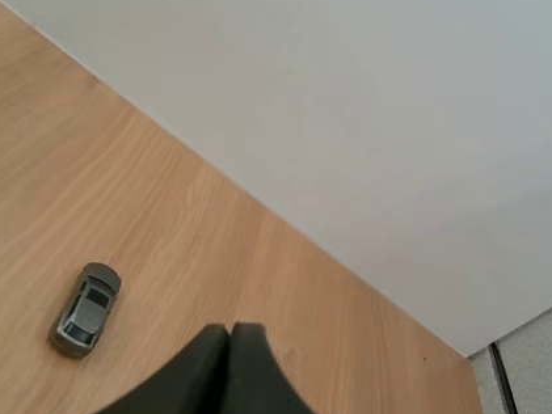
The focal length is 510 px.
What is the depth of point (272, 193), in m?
0.534
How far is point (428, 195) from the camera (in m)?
0.512
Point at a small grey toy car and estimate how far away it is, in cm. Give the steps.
Location: (75, 332)
Endpoints: (68, 300), (105, 319)
Size in pixels = sqrt((105 - 68)^2 + (319 - 300)^2) = 42 px
Physical size ≈ 2.4 cm
Depth = focal length * physical size / size in pixels = 510 * 2.4 / 42 = 29.1 cm
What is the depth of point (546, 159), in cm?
47.4
